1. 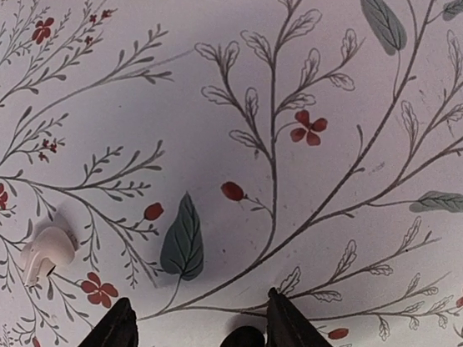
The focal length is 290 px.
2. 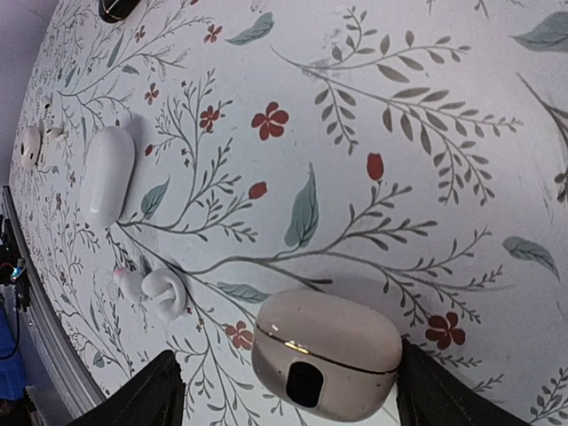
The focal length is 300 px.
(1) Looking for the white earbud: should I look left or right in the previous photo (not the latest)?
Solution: left
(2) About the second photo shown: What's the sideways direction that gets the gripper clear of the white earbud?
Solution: right
